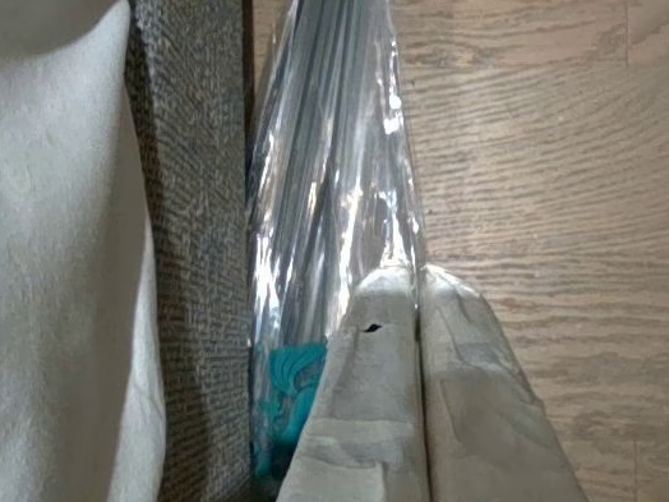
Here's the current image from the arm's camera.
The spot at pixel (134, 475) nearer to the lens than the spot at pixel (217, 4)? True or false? true
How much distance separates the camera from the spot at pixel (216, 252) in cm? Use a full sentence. The estimated depth of the spot at pixel (216, 252) from the camera is 37.1 cm.
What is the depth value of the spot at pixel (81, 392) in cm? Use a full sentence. The estimated depth of the spot at pixel (81, 392) from the camera is 20.2 cm.
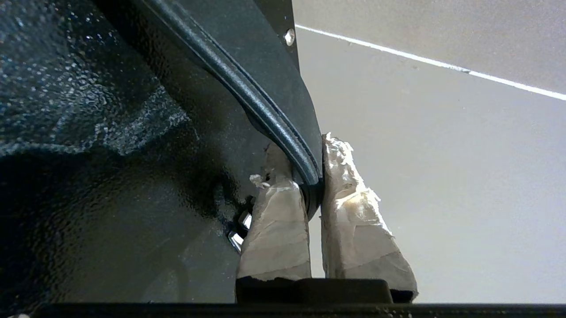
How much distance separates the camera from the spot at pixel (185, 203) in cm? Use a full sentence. The estimated depth of the spot at pixel (185, 203) from the camera is 12.4 cm.
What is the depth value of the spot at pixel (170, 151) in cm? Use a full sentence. The estimated depth of the spot at pixel (170, 151) from the camera is 11.1 cm.
